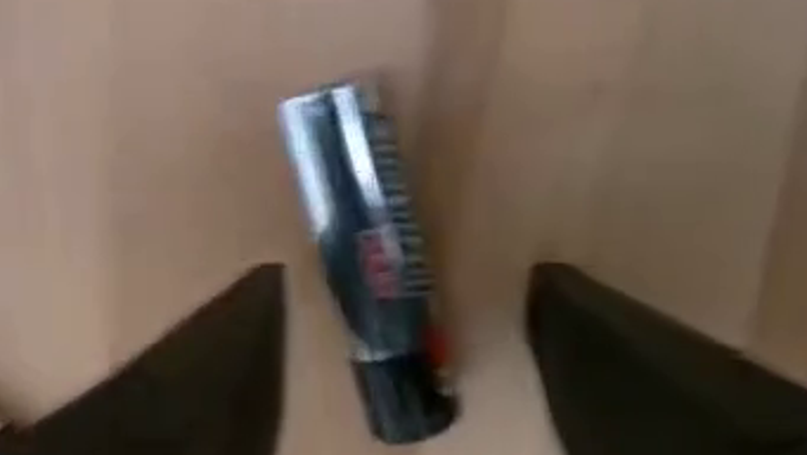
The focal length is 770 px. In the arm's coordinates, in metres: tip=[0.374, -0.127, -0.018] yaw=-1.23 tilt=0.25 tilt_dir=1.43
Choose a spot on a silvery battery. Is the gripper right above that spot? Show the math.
Silvery battery: at (365, 240)
Where the gripper would land: (413, 304)
Offset right in the picture ≈ -0.004 m
Offset up in the picture ≈ 0.016 m
Picture right, in the arm's axes = (cos(yaw), sin(yaw)) = (cos(-1.23), sin(-1.23)) = (0.334, -0.942)
Picture up, in the arm's axes = (-sin(yaw), cos(yaw)) = (0.942, 0.334)
Move = offset right × picture right + offset up × picture up = -0.004 × (0.334, -0.942) + 0.016 × (0.942, 0.334) = (0.014, 0.009) m
New position = tip + move = (0.374, -0.127) + (0.014, 0.009) = (0.388, -0.118) m
Length of the move = √(0.014² + 0.009²) = 0.017 m
Lined up (within 0.02 m)? 0.017 < 0.02, so yes
